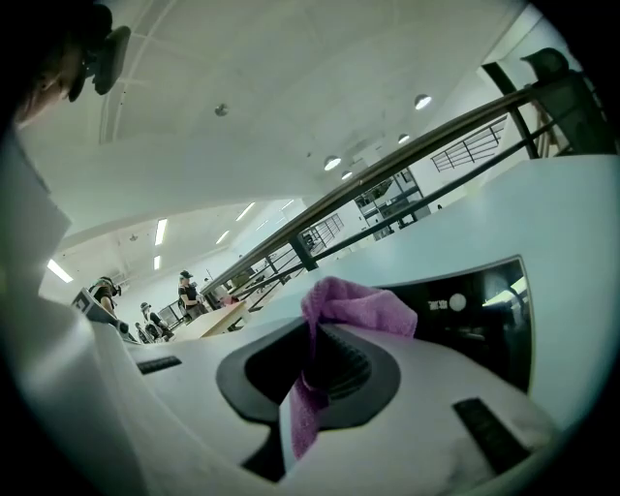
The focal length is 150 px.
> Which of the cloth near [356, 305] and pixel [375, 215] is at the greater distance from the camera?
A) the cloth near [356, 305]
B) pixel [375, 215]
B
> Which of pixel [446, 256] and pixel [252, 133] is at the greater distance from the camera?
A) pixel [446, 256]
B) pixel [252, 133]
B
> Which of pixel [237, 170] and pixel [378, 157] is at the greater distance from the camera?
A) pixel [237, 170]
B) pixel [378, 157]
B
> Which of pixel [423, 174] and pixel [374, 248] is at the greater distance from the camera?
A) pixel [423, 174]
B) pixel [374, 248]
A
